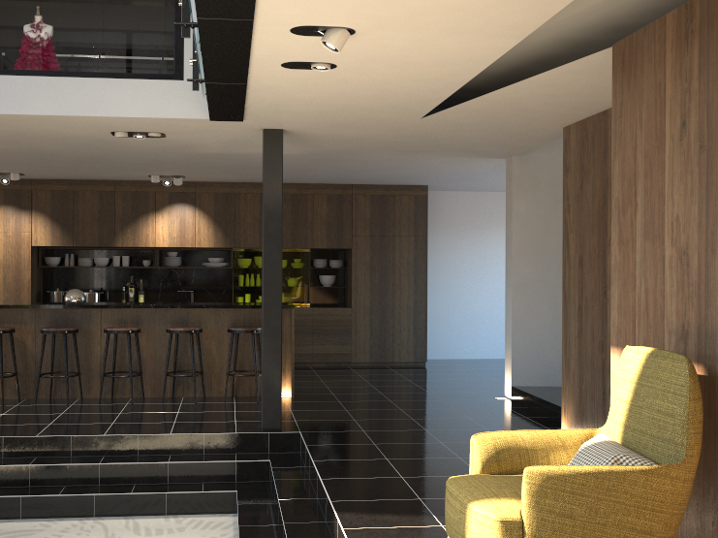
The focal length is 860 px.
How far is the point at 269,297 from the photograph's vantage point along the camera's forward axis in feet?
25.2

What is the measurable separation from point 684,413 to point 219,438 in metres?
4.74

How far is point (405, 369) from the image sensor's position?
12.3 m

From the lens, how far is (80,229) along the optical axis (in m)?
12.1

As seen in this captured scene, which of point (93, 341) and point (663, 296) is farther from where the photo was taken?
point (93, 341)

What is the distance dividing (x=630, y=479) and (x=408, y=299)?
944cm

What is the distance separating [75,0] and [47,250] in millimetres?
19235

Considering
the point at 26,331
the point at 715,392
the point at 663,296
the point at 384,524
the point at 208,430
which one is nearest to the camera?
the point at 715,392

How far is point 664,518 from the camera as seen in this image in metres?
3.46

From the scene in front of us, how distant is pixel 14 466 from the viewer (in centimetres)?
694

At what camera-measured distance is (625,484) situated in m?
3.42

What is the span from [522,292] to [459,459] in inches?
135

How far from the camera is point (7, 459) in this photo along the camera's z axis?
7115 millimetres

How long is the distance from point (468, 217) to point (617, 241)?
30.1 ft

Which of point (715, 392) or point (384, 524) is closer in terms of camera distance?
point (715, 392)

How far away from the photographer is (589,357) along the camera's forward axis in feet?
23.1

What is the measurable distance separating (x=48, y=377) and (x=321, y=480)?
4.25 m

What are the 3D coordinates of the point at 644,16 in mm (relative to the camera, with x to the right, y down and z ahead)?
(1764, -1558, 5387)

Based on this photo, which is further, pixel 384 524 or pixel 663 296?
pixel 384 524

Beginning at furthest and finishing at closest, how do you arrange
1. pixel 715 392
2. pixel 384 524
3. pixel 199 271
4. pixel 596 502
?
1. pixel 199 271
2. pixel 384 524
3. pixel 715 392
4. pixel 596 502

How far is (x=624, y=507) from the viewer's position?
134 inches

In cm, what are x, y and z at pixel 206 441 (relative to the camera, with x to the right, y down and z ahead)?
(-133, 150, 744)

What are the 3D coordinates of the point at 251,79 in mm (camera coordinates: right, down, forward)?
(-714, -1254, 5674)
